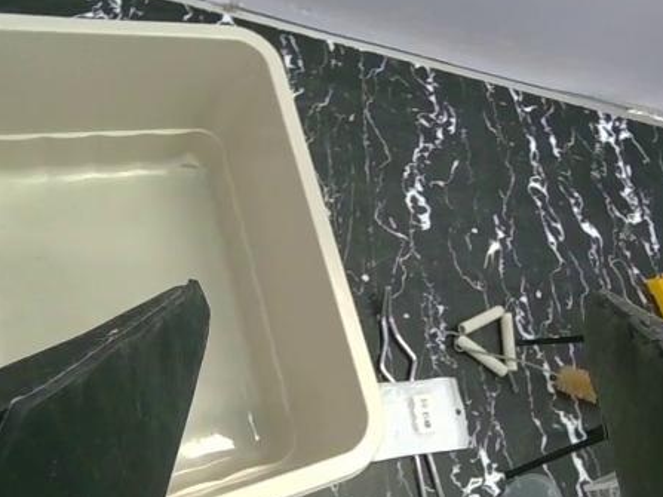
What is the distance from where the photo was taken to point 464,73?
2.332ft

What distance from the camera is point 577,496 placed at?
0.550m

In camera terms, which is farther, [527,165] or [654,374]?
[527,165]

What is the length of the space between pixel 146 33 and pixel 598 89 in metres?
0.601

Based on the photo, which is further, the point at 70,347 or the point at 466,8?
the point at 466,8

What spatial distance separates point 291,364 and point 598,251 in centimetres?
40.1

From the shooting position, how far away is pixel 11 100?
421 mm

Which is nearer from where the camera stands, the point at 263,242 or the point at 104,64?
the point at 104,64

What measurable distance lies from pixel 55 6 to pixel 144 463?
0.533 meters

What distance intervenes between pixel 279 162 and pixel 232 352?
0.154 m

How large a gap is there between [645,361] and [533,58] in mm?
698

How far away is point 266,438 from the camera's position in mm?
471

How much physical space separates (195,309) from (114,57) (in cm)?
31.1

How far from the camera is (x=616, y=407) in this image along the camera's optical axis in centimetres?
12.4

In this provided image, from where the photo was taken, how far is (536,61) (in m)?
0.738

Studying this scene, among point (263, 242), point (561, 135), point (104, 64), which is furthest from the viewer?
point (561, 135)

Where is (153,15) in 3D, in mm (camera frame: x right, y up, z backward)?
(-158, 209, -587)

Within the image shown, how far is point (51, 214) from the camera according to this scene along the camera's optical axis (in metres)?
0.482

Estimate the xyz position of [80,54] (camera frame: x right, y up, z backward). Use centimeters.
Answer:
(-15.1, 11.8, -40.1)

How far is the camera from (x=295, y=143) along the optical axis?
409 millimetres

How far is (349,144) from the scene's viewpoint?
61.0 cm

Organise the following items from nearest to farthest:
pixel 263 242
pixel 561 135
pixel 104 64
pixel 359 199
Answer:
pixel 104 64, pixel 263 242, pixel 359 199, pixel 561 135

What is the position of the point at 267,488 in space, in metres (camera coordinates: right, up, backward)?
(-0.030, -0.117, -0.320)
